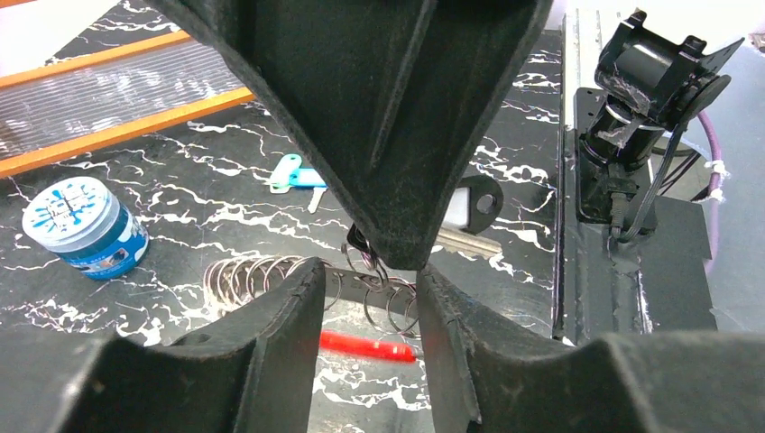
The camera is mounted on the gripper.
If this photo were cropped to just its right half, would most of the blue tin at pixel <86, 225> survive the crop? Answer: no
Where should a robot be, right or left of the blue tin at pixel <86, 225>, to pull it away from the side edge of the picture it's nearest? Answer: right
